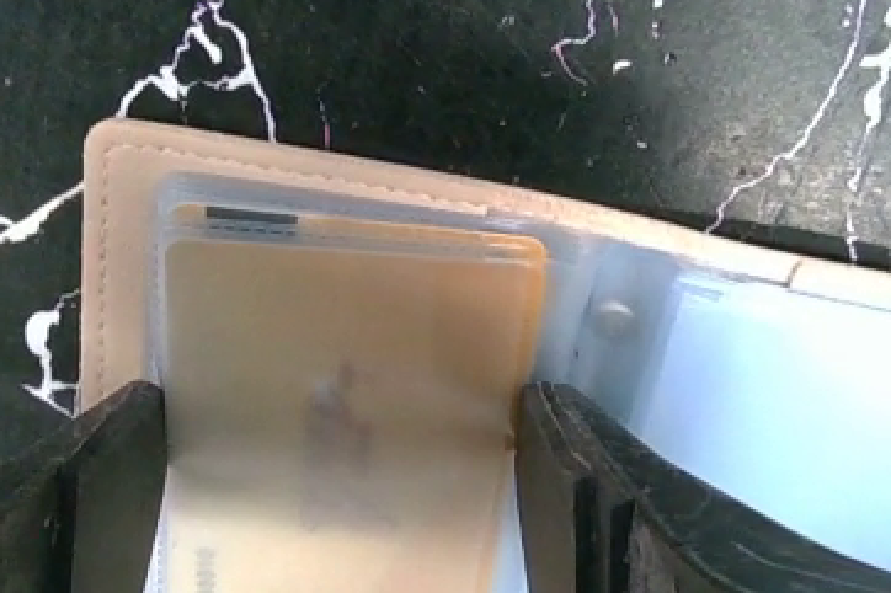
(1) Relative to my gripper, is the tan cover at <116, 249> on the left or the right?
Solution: Confirmed: left.
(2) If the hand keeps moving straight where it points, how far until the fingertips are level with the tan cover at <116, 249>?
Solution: Something like 16 mm.
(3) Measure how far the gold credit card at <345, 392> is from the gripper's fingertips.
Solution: Distance is 3 mm.
